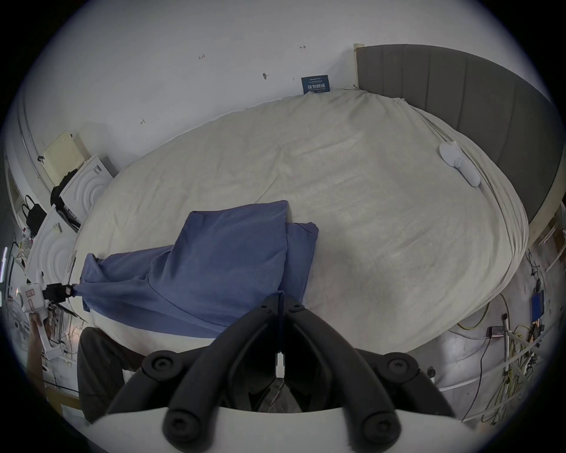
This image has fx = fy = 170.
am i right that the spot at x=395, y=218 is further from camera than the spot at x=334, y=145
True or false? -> False
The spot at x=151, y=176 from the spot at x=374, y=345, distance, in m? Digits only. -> 0.78
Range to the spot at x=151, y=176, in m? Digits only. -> 0.51
